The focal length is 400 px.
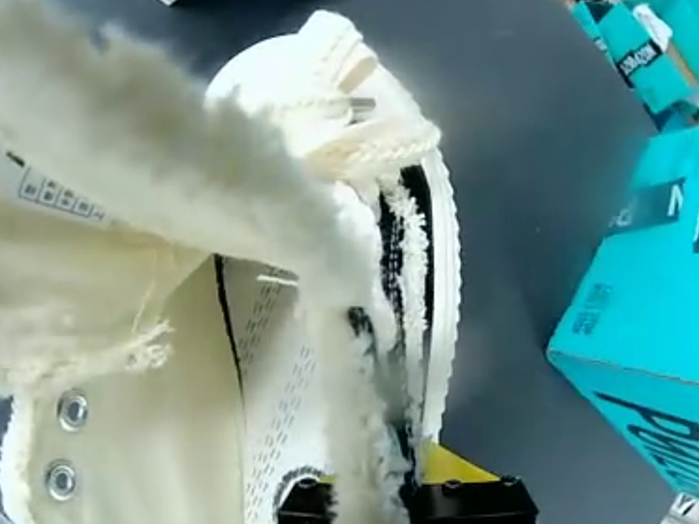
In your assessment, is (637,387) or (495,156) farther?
(495,156)

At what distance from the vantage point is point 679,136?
28.3cm

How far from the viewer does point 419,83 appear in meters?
0.26

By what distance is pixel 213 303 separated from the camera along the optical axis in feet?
0.63

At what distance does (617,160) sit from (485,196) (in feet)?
0.56

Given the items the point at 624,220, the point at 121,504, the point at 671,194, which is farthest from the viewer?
the point at 624,220

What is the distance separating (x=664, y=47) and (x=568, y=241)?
1106 millimetres

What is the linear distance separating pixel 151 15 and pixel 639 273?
40.4cm

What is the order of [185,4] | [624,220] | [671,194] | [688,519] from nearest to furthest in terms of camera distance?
[185,4] < [671,194] < [624,220] < [688,519]

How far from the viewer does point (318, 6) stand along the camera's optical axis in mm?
249

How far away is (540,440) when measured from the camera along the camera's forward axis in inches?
10.91

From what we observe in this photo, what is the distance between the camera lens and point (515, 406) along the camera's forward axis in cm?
27.2

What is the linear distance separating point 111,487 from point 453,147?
1.027ft

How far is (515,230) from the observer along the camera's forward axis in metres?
0.28

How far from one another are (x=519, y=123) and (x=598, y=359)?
0.19 m

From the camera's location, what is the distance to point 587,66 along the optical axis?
1.022 feet

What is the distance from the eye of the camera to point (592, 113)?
1.011 feet

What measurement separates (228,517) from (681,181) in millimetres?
423

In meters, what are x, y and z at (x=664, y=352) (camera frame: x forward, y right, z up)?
(0.177, 0.186, -0.050)

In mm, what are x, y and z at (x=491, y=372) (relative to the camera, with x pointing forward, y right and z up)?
(268, 102, -80)

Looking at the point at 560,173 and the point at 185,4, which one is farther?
the point at 560,173

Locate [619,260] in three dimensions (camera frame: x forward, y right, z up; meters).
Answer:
(0.265, 0.214, 0.006)

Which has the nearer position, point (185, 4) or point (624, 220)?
point (185, 4)
